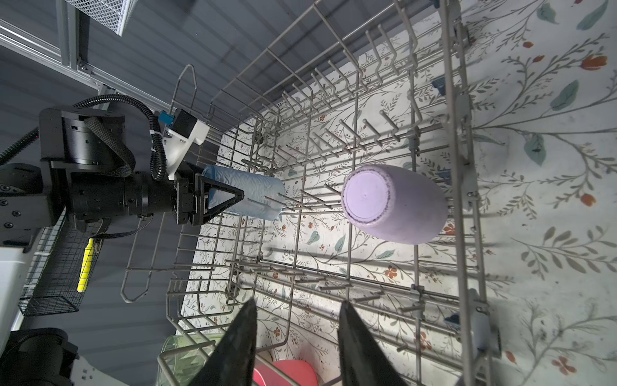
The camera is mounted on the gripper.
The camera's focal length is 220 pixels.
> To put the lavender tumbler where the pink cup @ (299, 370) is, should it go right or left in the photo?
left
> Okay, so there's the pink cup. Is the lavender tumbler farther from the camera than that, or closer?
closer
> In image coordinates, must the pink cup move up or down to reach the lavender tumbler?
up
